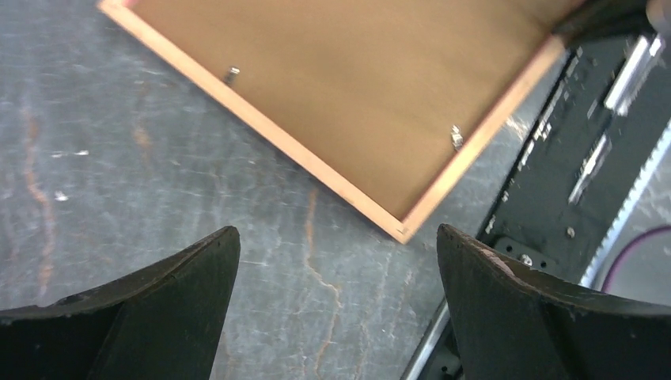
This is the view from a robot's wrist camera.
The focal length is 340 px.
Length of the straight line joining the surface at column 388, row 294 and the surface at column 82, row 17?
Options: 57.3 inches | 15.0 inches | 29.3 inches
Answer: 15.0 inches
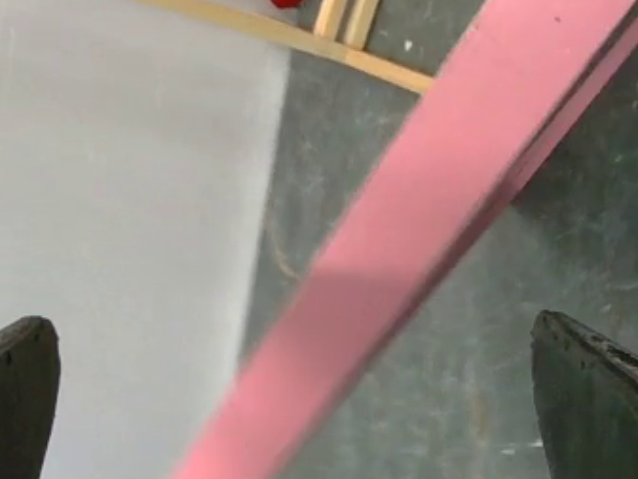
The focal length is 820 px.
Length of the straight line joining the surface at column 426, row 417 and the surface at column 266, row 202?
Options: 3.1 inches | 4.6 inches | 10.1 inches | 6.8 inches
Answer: 10.1 inches
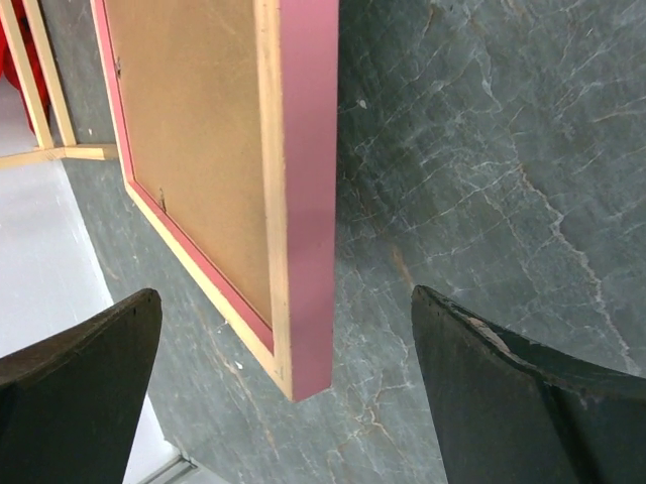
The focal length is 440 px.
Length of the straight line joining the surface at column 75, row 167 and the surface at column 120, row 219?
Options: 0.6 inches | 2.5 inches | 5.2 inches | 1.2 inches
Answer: 5.2 inches
